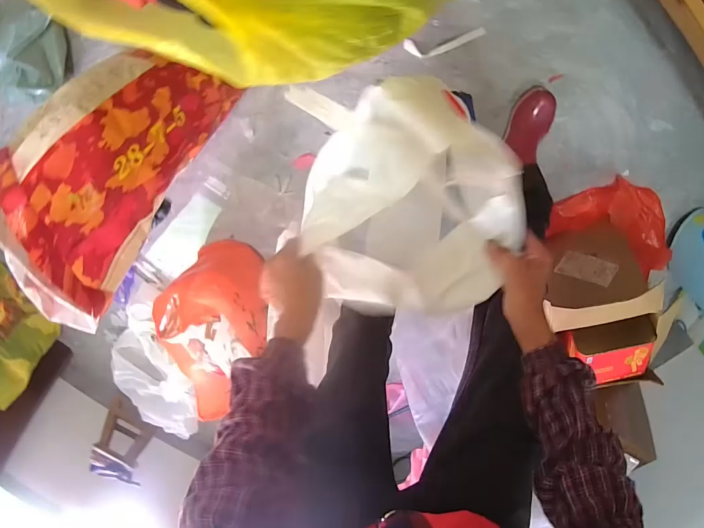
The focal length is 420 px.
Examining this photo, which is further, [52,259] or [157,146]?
[157,146]

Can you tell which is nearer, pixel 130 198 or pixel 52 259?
pixel 52 259

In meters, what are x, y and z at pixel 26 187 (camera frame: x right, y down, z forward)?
(-0.432, -0.101, 0.422)

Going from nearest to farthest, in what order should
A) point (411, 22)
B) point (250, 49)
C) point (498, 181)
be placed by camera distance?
1. point (250, 49)
2. point (411, 22)
3. point (498, 181)

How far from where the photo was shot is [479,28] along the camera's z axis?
2.151 ft

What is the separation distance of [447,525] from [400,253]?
356 mm

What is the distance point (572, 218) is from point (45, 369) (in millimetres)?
2005

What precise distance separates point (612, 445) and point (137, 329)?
1.44 m

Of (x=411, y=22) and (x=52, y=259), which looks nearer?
(x=411, y=22)

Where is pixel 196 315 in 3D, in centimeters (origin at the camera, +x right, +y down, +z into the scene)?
(-35.4, 12.0, 89.9)

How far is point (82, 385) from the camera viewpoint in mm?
1719

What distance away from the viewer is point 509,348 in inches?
19.90

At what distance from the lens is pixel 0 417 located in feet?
4.03

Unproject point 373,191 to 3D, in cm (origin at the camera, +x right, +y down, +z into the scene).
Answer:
(2.8, -9.1, 51.9)

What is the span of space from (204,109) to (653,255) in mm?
985

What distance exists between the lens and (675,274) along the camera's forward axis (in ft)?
2.78

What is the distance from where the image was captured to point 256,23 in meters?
0.20

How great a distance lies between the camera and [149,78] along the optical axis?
59.3 cm

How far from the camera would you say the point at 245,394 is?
1.331 feet

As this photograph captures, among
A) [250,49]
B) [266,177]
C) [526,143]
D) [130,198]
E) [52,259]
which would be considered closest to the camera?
[250,49]

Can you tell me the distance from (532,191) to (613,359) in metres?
0.34

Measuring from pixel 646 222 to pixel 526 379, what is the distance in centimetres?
60.6

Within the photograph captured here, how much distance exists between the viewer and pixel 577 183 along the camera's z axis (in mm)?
816
